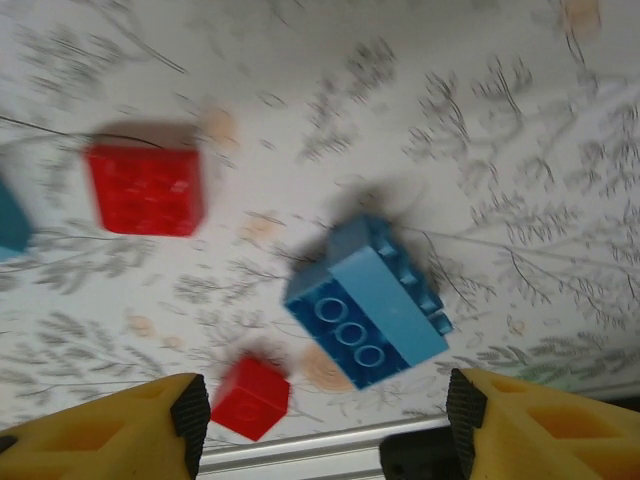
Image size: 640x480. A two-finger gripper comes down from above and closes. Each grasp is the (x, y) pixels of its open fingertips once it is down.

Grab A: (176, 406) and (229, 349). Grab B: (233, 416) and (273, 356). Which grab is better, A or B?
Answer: B

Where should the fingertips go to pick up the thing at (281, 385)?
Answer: [[208, 366], [293, 408]]

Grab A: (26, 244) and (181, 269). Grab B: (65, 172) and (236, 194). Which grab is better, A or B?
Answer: B

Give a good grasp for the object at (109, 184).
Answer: [[140, 121], [160, 243]]

